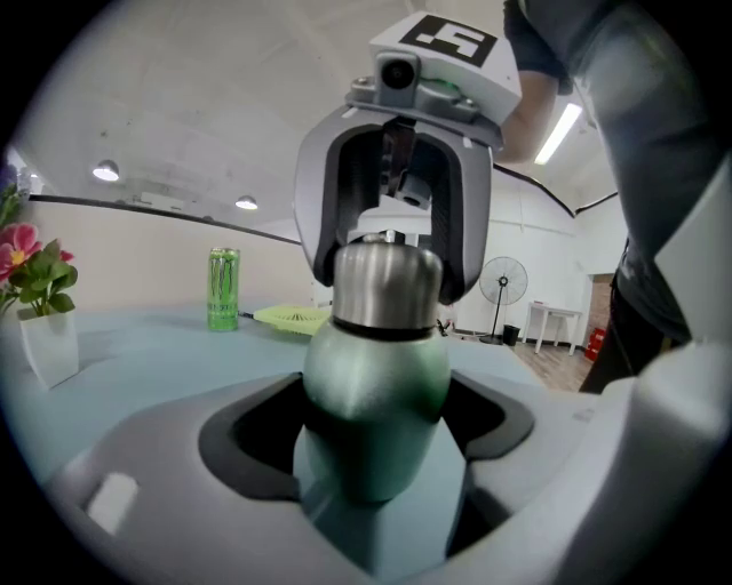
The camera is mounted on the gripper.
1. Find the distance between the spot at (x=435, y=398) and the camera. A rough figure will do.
From the lens, the spot at (x=435, y=398) is about 8 centimeters away.
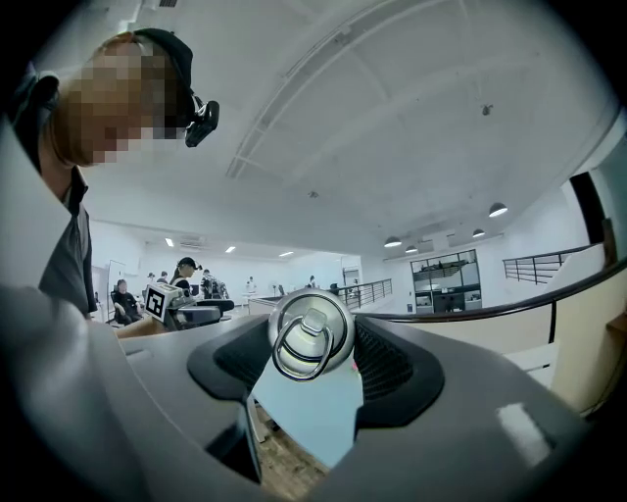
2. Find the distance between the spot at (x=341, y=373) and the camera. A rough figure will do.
From the lens, the spot at (x=341, y=373) is about 73 centimeters away.
